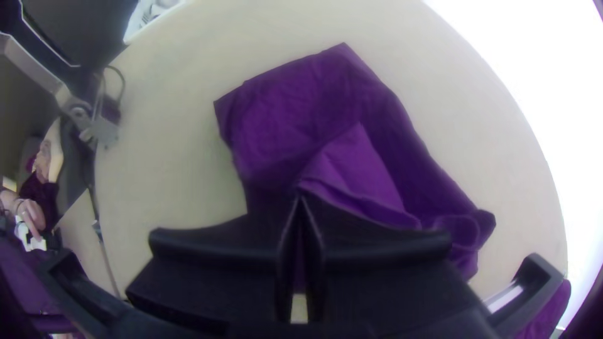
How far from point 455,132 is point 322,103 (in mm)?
185

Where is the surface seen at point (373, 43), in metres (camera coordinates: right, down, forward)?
(0.109, -0.155, 0.292)

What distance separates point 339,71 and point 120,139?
38.0cm

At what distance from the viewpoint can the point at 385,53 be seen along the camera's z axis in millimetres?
283

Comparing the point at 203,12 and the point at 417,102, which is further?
the point at 203,12

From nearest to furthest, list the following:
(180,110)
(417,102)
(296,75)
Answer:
(296,75), (417,102), (180,110)

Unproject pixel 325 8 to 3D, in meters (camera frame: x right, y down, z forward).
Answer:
(0.041, -0.244, 0.332)

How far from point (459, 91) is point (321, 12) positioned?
0.262 m

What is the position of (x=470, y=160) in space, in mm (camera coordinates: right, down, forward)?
(216, 21, 216)

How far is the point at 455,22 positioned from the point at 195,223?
2.007 feet

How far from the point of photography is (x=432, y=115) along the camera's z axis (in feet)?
0.795

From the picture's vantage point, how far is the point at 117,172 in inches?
10.50

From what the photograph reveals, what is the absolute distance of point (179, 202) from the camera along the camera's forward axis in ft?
0.783

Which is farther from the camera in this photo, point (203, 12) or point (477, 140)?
point (203, 12)

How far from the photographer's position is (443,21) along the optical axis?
303 millimetres

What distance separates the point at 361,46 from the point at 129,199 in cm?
43.0

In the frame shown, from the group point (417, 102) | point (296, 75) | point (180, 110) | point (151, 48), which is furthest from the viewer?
point (151, 48)

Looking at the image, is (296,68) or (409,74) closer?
(296,68)

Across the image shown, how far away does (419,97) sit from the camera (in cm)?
25.3

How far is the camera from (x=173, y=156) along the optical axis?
10.33 inches

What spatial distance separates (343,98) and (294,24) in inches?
8.15

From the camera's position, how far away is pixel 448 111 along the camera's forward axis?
0.242 metres

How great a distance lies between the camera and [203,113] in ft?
0.917
